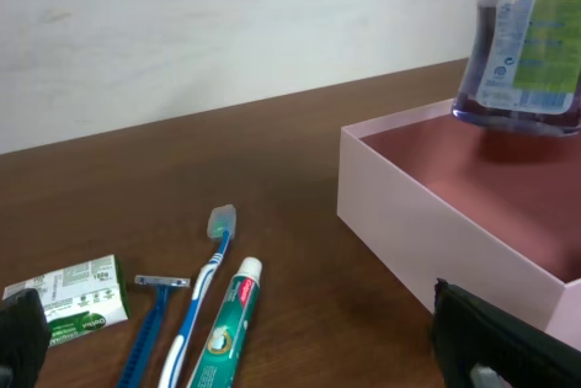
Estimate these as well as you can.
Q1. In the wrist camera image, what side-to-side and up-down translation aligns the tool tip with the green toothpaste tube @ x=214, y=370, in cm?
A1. left 1.6 / down 14.7

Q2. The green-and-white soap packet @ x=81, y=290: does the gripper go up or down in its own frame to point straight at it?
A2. down

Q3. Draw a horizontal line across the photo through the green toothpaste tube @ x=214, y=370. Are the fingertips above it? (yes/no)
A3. yes

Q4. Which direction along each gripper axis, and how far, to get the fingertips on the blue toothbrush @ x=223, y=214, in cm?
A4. left 1.7 / down 13.5 / forward 25.0

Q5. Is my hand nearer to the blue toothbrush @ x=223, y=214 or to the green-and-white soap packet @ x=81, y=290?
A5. green-and-white soap packet

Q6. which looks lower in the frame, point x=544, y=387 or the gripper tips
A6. point x=544, y=387

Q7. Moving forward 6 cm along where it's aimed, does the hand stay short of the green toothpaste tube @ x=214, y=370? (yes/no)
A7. yes

